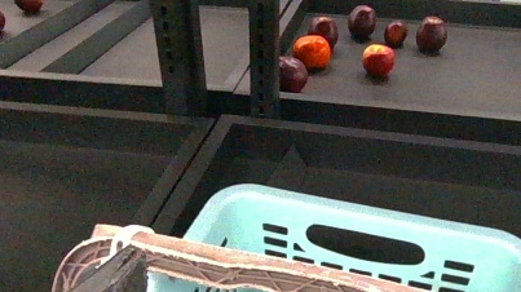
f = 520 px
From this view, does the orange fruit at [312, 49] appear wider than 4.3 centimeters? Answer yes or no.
Yes
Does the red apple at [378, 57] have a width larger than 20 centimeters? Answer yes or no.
No
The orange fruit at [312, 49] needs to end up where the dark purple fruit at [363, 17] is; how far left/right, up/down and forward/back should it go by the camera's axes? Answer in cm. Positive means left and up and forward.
-14.6, 13.5, 22.2
